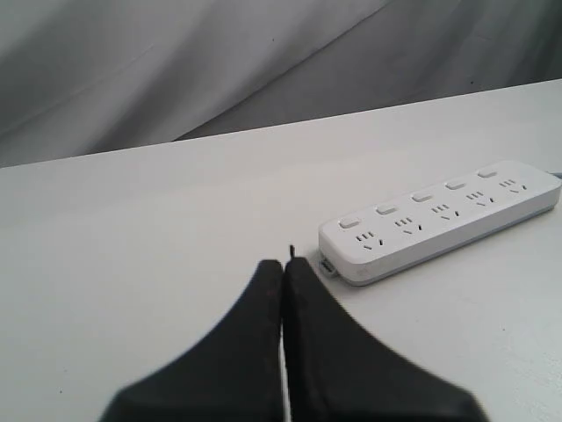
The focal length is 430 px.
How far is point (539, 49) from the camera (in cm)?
110.3
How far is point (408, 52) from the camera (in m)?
1.062
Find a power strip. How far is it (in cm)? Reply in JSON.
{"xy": [439, 219], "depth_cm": 38.9}
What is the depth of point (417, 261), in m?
0.380
